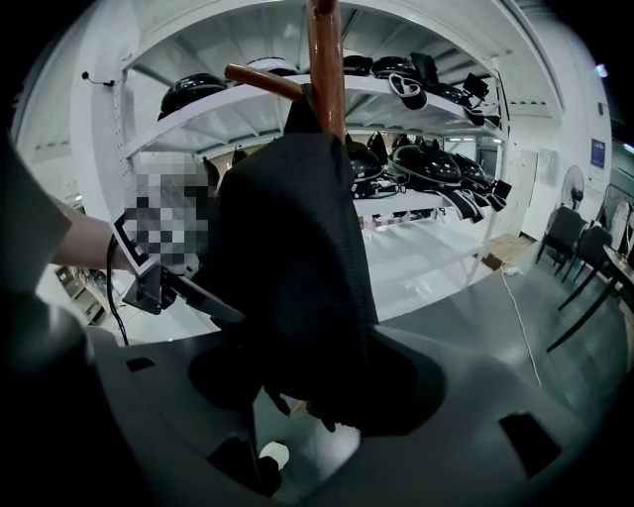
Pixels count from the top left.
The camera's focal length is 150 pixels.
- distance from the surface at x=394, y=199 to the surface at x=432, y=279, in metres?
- approx 0.631 metres
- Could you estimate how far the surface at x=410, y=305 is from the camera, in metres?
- Roughly 0.873 metres from the viewpoint.
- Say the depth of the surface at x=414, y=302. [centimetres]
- 87.2 centimetres from the camera.
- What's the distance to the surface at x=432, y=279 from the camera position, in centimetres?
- Maybe 80.4 centimetres.
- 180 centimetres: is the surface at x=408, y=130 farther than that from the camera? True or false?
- False.
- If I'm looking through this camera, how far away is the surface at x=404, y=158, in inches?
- Estimated at 26.4 inches.
